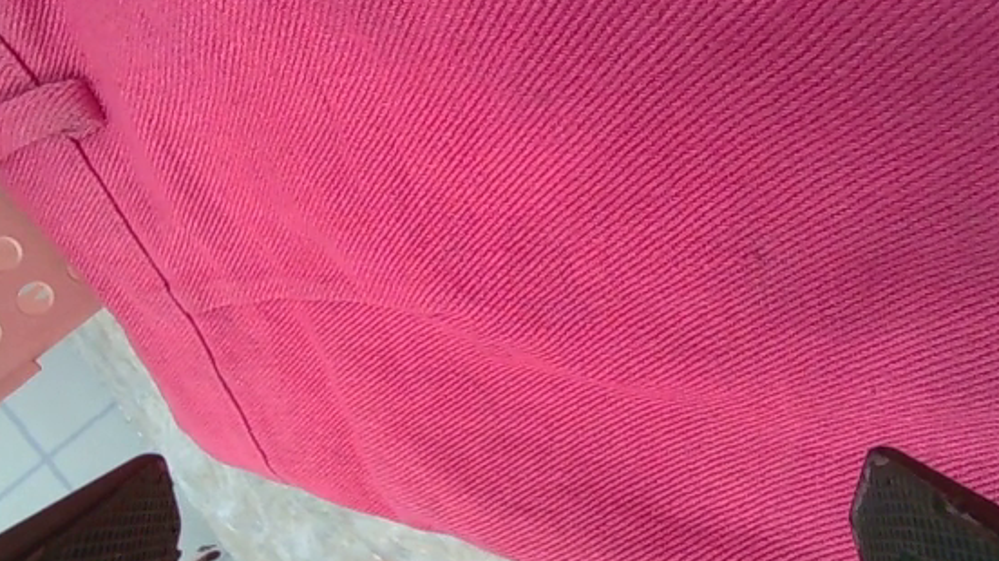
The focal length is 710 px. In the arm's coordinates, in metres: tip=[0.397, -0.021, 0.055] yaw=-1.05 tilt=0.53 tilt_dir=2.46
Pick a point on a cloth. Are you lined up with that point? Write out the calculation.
Cloth: pixel (563, 176)
Going straight down, the gripper lands at: (635, 294)
Gap right in the picture ≈ -0.014 m
Gap up in the picture ≈ 0.021 m
Picture right, in the arm's axes = (cos(yaw), sin(yaw)) = (cos(-1.05), sin(-1.05)) = (0.498, -0.867)
Picture up, in the arm's axes = (-sin(yaw), cos(yaw)) = (0.867, 0.498)
Move = gap right × picture right + gap up × picture up = -0.014 × (0.498, -0.867) + 0.021 × (0.867, 0.498) = (0.011, 0.023) m
Target = tip + move = (0.397, -0.021) + (0.011, 0.023) = (0.408, 0.002) m
Distance to move = √(0.011² + 0.023²) = 0.025 m
Lined up (within 0.02 m)? 0.025 ≥ 0.02, so no
